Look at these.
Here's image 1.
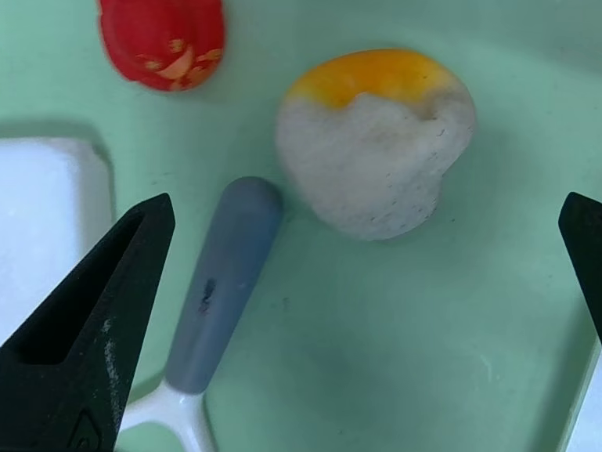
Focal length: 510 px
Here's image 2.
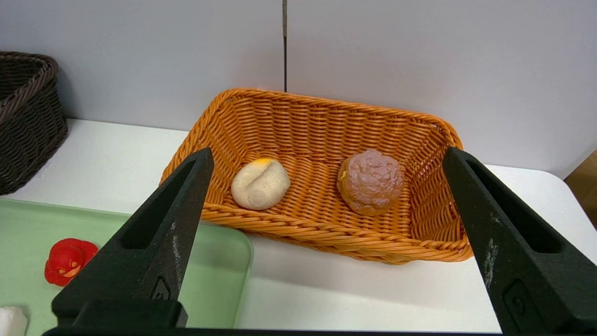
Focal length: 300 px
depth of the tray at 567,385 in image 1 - 18.0 centimeters
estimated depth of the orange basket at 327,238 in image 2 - 25.7 centimeters
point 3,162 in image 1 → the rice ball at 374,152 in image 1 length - 13.9 centimeters
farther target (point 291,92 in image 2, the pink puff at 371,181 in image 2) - point 291,92 in image 2
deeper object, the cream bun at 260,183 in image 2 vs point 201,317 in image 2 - the cream bun at 260,183 in image 2
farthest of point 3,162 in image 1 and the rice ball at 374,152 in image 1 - point 3,162 in image 1
